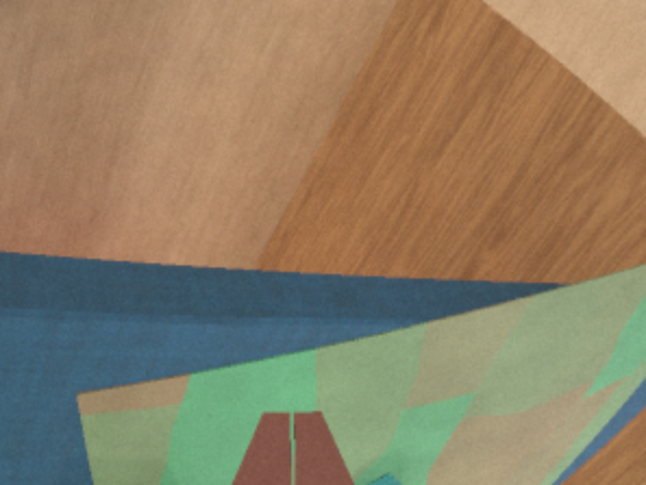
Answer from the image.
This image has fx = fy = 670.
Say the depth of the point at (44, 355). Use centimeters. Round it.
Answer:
About 21 cm.
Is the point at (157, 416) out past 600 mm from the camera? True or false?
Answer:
False.
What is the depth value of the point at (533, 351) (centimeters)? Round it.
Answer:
About 36 cm.
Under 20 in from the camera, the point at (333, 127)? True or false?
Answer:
False.
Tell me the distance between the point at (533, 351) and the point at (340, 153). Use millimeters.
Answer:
About 1054 mm.
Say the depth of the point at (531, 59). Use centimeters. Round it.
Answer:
About 98 cm.
